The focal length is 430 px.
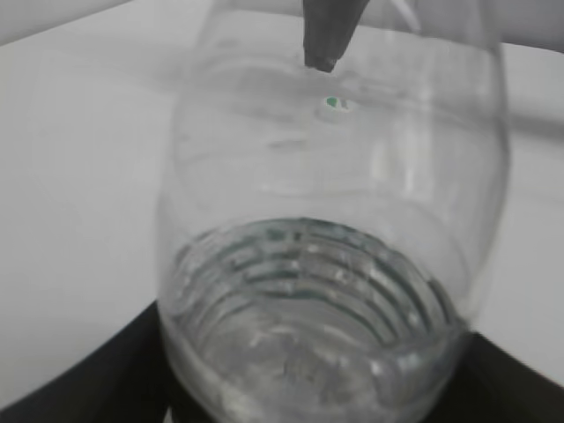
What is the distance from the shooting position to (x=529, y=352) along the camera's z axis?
7.53 inches

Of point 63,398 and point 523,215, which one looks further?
point 523,215

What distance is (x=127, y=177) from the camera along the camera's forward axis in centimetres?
27.8

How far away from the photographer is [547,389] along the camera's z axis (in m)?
0.074

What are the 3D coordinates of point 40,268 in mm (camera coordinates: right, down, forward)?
(-117, 34, 211)

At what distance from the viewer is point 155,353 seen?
0.098 metres

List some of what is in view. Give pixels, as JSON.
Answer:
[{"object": "clear ribbed bottle", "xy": [326, 265]}]

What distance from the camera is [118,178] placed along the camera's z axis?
10.89 inches

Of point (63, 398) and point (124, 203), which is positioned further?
point (124, 203)

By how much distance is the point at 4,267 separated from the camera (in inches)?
8.28

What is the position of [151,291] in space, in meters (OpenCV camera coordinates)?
(-0.061, 0.044, 0.204)

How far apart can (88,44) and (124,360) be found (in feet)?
1.538

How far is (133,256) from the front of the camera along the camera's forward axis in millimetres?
222

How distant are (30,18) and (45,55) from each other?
75 millimetres

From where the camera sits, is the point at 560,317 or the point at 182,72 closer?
the point at 560,317

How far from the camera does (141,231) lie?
237 mm

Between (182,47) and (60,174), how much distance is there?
263 mm

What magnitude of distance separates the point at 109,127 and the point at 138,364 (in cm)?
27.4
